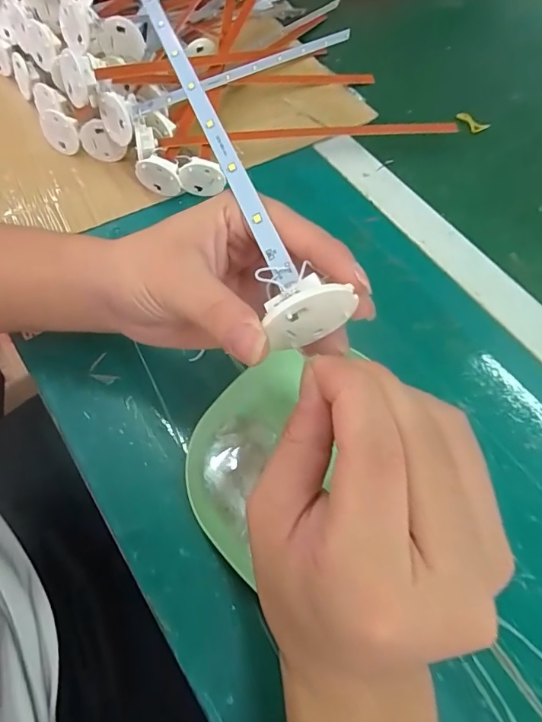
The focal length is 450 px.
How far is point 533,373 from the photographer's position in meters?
0.345

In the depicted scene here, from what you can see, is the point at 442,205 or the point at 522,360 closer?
the point at 522,360

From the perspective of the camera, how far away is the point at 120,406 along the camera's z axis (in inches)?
11.56

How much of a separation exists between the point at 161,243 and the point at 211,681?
0.225m

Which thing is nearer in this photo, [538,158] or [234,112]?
[234,112]

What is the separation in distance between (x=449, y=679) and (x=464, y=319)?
21.8 cm

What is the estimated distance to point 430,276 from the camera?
36.3 cm

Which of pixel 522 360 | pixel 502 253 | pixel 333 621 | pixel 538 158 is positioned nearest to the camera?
pixel 333 621

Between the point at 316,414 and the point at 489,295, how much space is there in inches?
10.23

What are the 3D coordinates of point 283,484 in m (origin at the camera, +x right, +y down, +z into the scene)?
(0.003, 0.043, 0.169)

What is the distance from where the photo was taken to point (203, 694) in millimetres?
248

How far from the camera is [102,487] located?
276mm

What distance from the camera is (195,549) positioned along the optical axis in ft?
0.888

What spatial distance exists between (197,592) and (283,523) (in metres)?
0.130

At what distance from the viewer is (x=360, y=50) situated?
472 millimetres

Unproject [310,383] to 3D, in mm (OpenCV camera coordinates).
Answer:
(12, 7, 165)

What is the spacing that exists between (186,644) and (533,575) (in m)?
0.199

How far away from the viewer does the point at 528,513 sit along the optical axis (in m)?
0.308

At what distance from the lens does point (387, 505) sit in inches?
5.29

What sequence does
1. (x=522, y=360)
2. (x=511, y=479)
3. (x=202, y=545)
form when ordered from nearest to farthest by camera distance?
(x=202, y=545) < (x=511, y=479) < (x=522, y=360)

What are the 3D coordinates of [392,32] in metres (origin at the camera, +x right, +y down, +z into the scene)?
(0.134, -0.373, 0.494)

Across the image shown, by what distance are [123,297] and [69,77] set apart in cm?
22.7

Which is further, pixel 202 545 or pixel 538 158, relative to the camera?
pixel 538 158
